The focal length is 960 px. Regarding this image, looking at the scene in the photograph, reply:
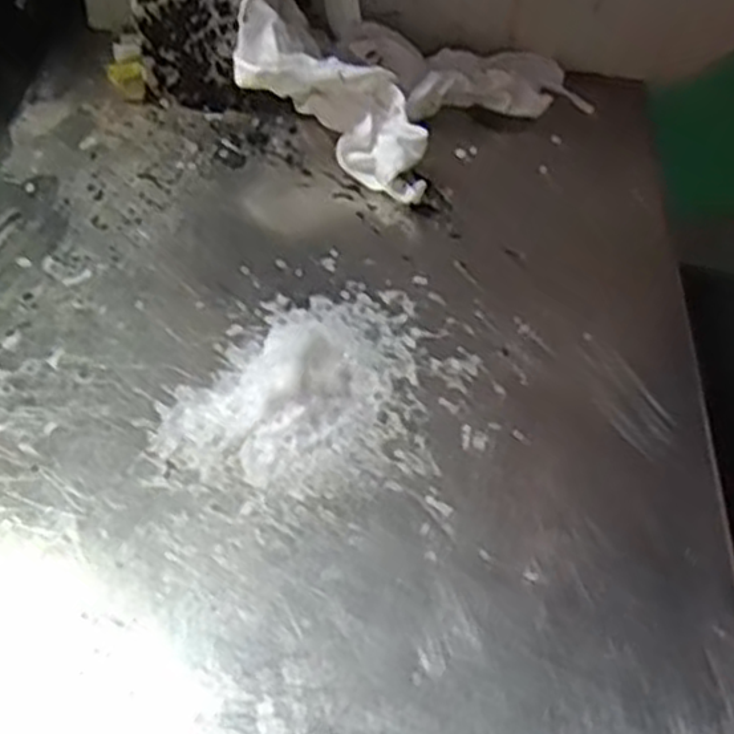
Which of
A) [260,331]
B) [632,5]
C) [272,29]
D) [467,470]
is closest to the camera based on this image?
[467,470]

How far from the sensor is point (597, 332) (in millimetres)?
298

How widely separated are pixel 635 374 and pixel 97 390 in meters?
0.157

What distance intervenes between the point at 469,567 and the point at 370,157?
0.500 ft

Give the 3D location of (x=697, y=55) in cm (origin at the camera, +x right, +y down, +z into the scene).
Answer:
(13.1, -12.3, 37.1)

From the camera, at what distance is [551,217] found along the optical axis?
0.329 m

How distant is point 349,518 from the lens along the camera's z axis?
25.1 centimetres

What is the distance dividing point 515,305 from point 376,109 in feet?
0.296

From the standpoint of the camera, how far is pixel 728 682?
22.6cm

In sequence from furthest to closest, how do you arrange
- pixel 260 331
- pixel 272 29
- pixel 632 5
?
pixel 632 5
pixel 272 29
pixel 260 331

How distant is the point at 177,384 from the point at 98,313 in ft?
0.125

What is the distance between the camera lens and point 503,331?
11.59 inches

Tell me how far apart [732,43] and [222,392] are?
246mm

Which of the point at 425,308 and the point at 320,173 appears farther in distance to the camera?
the point at 320,173

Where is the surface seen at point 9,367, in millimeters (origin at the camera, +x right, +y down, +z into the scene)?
(-102, 0, 277)

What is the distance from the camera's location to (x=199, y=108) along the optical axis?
1.168 ft

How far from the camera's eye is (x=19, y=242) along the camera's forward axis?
1.014ft

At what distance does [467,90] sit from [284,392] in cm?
15.3

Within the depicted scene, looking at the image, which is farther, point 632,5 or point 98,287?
point 632,5

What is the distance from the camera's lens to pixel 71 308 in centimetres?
29.3

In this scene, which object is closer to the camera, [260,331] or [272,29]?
[260,331]

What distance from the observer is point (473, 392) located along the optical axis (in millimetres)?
279

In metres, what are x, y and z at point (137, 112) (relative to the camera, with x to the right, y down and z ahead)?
(-0.085, -0.094, 0.355)
